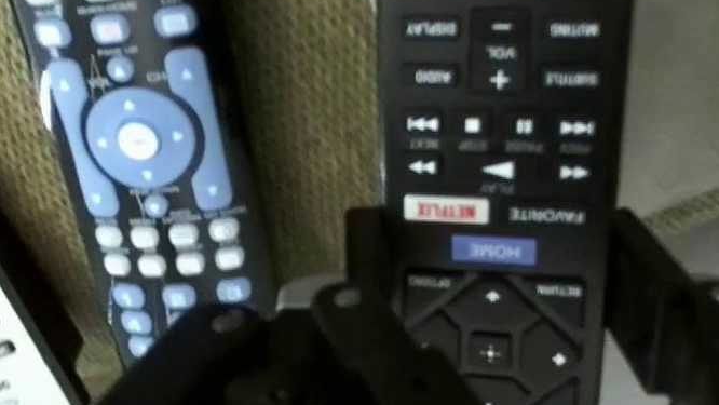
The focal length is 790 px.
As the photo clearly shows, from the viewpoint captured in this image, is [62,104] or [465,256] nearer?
[465,256]

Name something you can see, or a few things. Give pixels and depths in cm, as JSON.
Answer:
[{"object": "black Sony remote", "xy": [507, 85], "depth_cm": 14.1}]

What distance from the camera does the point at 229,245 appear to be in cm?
19.4

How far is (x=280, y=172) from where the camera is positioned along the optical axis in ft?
0.690

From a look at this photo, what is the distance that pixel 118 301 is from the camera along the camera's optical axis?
0.205 meters

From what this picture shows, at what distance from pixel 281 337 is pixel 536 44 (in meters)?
0.066

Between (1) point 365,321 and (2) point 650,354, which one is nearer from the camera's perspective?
(1) point 365,321

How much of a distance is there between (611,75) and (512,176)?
2.5 cm

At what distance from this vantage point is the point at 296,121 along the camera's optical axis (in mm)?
202

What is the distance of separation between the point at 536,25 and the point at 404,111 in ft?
0.092

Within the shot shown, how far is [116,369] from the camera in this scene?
0.831ft

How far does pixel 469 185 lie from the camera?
0.489 ft

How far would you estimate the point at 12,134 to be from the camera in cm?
21.5

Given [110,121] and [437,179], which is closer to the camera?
[437,179]

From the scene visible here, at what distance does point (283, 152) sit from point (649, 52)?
9.3 cm

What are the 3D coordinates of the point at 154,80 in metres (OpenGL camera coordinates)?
(-0.046, 0.027, -0.175)

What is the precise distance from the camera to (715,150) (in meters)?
0.196

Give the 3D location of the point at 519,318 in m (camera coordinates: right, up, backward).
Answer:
(0.031, -0.022, -0.157)
